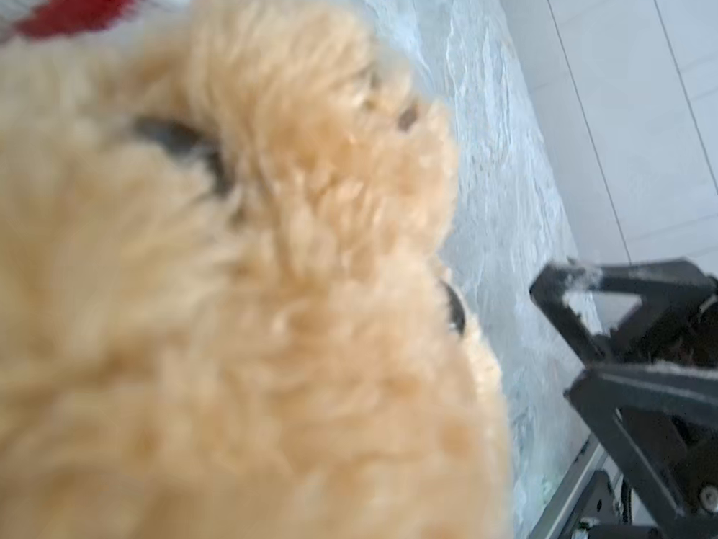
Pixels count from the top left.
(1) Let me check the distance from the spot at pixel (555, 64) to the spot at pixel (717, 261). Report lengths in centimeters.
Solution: 33.1 centimeters
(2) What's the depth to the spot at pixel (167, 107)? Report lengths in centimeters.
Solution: 6.4 centimeters
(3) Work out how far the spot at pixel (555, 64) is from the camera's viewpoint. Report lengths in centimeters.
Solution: 65.1 centimeters
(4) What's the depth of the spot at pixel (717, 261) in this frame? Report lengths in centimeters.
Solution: 55.9 centimeters
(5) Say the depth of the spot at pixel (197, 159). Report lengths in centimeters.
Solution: 6.3 centimeters
